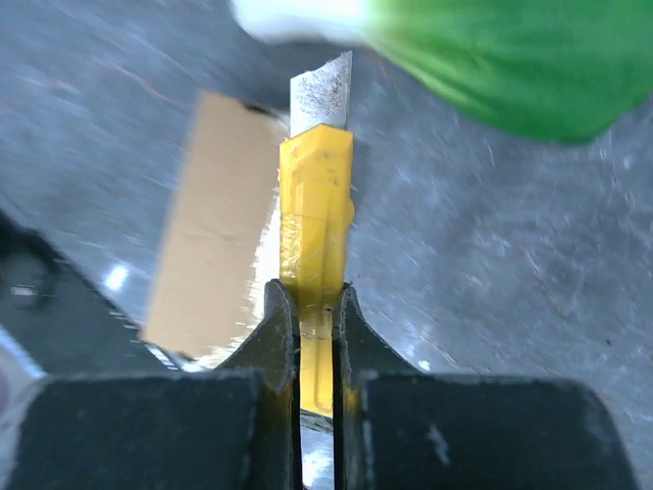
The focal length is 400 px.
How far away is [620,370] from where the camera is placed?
0.814ft

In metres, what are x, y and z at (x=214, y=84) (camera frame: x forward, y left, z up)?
(0.306, 0.085, 0.124)

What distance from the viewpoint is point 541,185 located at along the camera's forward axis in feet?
0.816

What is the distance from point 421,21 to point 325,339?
0.165 metres

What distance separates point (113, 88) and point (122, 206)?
0.327ft

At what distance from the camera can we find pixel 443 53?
0.205m

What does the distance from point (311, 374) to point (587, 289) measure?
19.8 centimetres

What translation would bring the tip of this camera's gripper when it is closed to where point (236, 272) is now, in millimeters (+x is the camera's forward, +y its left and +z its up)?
(111, 56, 1)

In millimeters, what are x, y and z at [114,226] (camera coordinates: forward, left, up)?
(352, 186, 17)

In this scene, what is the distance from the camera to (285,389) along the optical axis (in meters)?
0.066

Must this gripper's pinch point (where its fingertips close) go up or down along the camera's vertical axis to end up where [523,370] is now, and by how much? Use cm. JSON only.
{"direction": "down", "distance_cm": 6.5}

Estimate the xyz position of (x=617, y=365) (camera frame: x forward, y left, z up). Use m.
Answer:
(0.248, -0.185, -0.076)

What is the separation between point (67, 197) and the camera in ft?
1.194

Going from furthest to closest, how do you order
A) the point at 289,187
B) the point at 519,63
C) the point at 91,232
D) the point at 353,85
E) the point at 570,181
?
the point at 91,232
the point at 353,85
the point at 570,181
the point at 519,63
the point at 289,187

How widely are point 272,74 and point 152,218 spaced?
0.157 m

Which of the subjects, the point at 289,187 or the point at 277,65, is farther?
the point at 277,65

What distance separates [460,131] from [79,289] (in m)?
0.358

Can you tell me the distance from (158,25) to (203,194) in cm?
16.0

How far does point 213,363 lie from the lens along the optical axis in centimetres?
27.3

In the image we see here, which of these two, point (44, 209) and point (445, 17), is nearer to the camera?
point (445, 17)

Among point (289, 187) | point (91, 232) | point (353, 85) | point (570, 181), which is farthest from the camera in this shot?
point (91, 232)

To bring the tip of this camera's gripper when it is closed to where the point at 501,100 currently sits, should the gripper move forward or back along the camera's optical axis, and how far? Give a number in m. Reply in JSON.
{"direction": "forward", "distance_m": 0.054}

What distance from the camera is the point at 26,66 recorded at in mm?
359

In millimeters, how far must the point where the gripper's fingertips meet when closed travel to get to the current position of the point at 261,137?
132

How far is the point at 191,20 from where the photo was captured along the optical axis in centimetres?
30.5

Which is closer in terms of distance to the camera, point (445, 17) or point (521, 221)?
point (445, 17)

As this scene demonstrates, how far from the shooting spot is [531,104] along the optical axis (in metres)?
0.197
